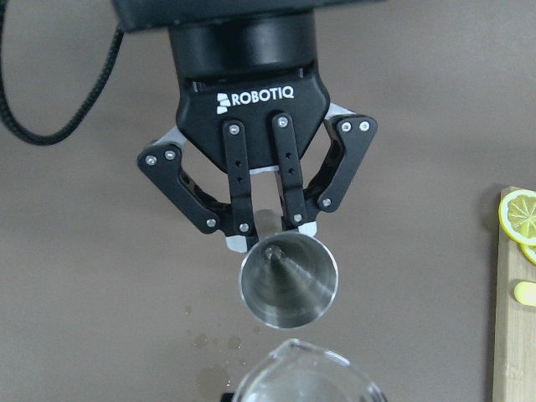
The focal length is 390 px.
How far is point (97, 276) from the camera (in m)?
0.372
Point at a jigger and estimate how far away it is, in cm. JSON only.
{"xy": [289, 274], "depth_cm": 22.9}
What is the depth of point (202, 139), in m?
0.218
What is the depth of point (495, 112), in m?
0.447
